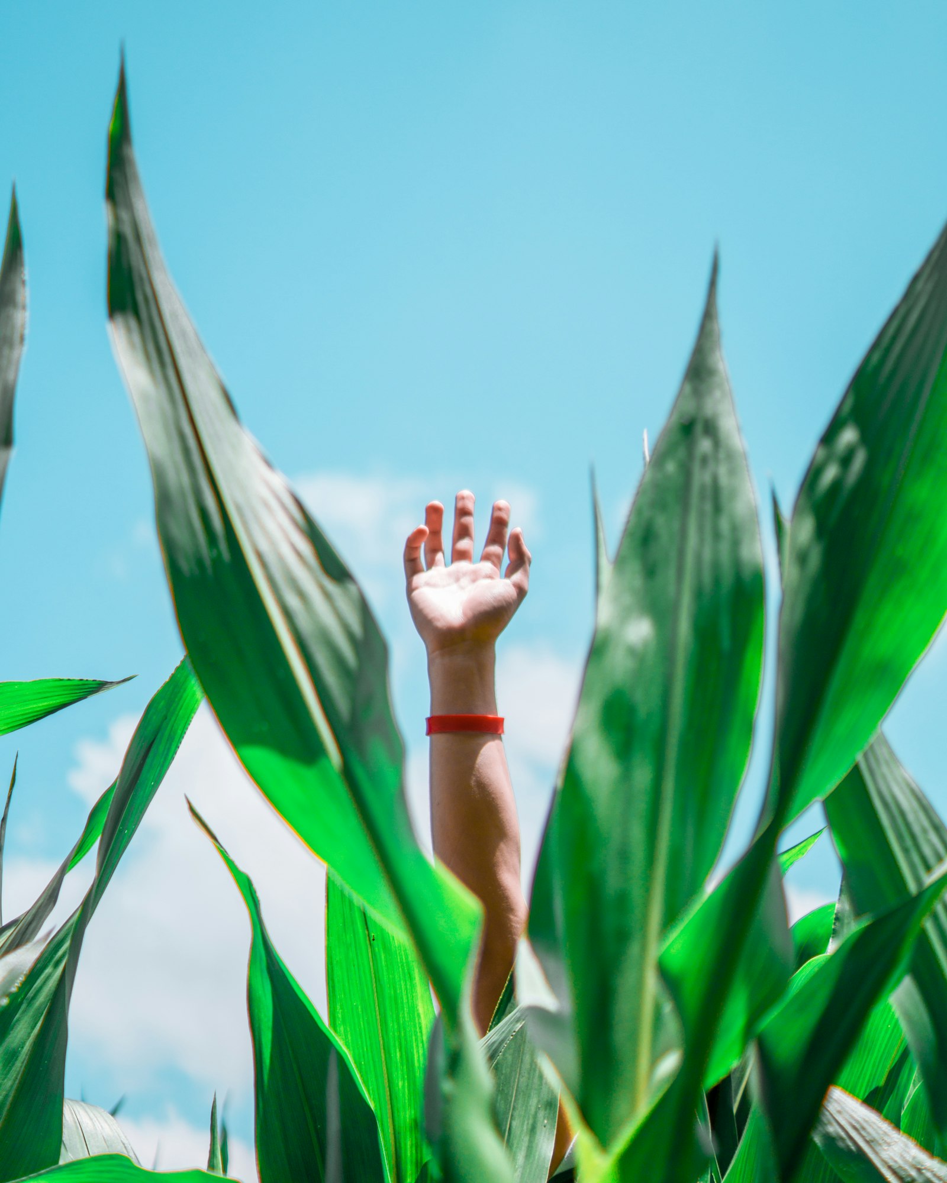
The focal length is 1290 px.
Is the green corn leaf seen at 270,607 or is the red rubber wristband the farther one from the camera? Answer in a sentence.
Comparing the green corn leaf seen at 270,607 with the red rubber wristband, the object at greater depth is the red rubber wristband.
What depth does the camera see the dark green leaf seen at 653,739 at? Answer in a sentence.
The range from the camera to the dark green leaf seen at 653,739 is 23.8 inches.
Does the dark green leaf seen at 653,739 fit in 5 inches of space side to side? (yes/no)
Yes
